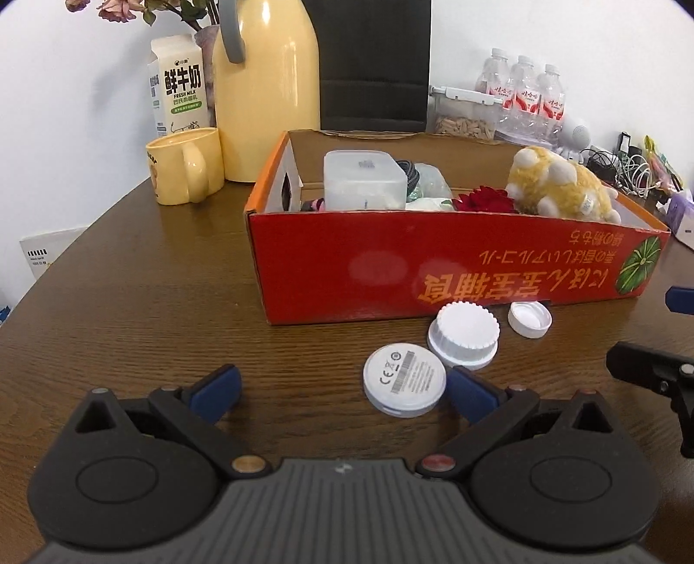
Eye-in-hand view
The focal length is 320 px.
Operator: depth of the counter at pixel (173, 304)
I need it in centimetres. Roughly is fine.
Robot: The camera is 20 centimetres from the counter at pixel (173, 304).
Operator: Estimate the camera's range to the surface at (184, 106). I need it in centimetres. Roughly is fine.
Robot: That's 38 centimetres.
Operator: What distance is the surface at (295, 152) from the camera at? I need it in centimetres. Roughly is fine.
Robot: I'd estimate 33 centimetres.
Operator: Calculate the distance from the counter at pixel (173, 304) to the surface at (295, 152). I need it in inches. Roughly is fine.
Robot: roughly 9 inches
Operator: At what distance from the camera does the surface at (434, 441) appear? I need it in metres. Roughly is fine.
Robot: That's 0.13 metres.
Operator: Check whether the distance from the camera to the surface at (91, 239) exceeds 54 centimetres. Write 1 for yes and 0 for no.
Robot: 0
